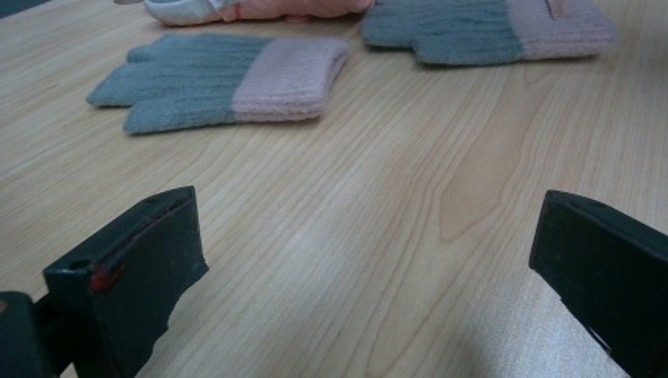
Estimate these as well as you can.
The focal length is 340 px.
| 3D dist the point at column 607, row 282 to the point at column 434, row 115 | 13.9 cm |
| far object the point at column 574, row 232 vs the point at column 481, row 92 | the point at column 481, row 92 |
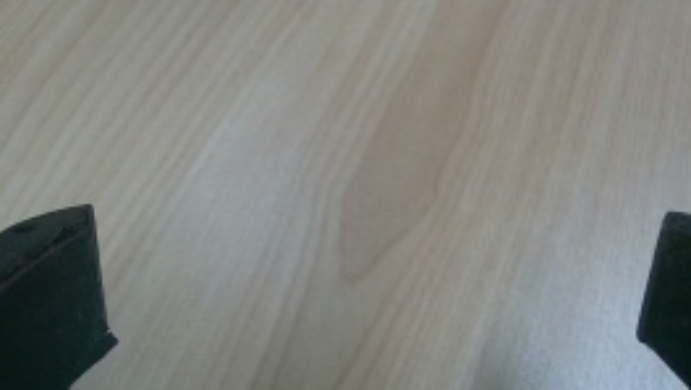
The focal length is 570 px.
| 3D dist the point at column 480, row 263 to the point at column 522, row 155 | 3.6 cm |
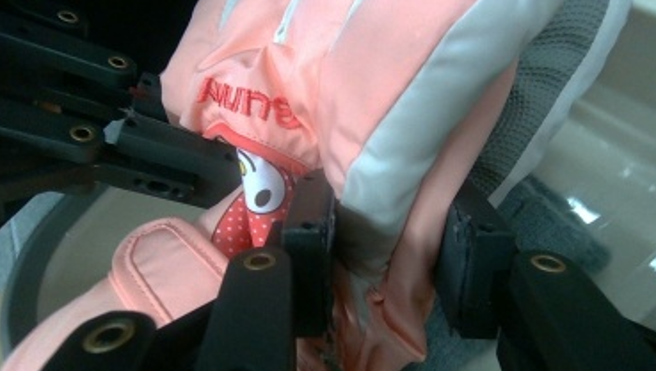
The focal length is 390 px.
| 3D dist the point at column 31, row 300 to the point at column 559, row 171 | 24.0 cm |
